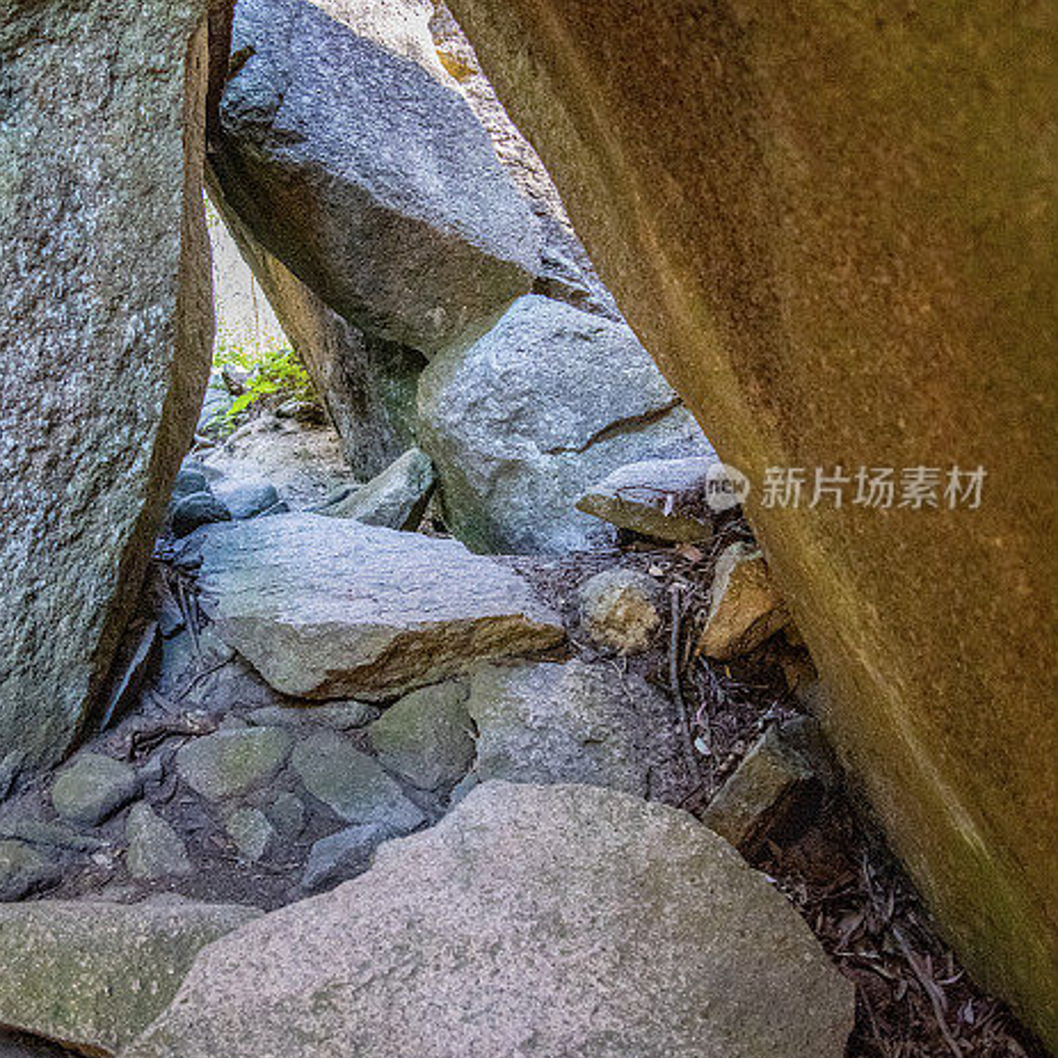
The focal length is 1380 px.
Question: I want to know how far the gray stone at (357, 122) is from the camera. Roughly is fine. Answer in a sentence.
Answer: That's 13 feet.

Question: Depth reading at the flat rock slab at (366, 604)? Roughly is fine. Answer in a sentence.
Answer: I'd estimate 9 feet.

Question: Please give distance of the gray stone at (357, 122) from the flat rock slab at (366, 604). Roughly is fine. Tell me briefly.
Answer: 6 feet

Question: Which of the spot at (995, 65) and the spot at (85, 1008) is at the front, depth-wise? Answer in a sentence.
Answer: The spot at (995, 65) is closer.

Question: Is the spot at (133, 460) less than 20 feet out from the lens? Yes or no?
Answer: Yes

